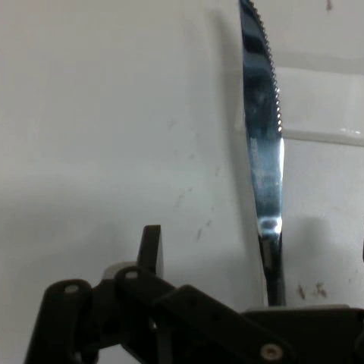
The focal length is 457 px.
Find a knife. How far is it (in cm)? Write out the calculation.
Position in the image: (264, 145)
Edges: (248, 154), (284, 151)
Size in the image = √((284 − 248)² + (154 − 151)²) = 36 px
Physical size ≈ 1.7 cm
Distance = focal length × physical size / size in the image = 457 × 1.7 / 36 = 21.6 cm
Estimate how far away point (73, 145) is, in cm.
24.5
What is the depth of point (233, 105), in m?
0.238
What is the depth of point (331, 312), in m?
0.113
